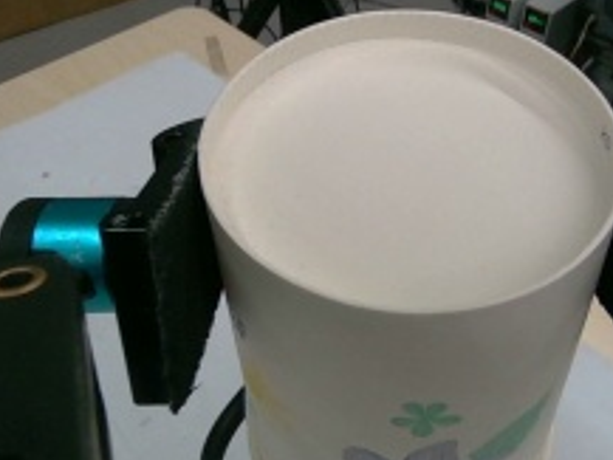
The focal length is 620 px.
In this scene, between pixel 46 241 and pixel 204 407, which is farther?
pixel 204 407

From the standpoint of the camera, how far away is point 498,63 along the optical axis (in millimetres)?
101

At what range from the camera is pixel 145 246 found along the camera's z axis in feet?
0.251

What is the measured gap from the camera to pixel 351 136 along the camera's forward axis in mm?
92

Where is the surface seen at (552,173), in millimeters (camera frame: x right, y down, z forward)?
(35, -8, 85)

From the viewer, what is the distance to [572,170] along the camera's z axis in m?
0.085

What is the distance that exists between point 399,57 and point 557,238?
0.143ft

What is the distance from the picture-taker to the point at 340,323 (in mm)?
75

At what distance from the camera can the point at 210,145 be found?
8.9cm

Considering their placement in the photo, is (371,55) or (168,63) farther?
(168,63)

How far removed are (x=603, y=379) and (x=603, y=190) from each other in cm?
26.8

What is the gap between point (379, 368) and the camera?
0.258ft

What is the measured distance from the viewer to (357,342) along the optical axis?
76mm

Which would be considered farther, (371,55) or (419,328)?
(371,55)

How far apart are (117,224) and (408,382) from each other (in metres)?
0.042

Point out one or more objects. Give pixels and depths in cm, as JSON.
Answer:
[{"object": "top cup", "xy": [411, 182], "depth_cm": 8.6}]

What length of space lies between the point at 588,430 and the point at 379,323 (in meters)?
0.271

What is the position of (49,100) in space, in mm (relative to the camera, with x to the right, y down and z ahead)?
(-210, -107, 514)
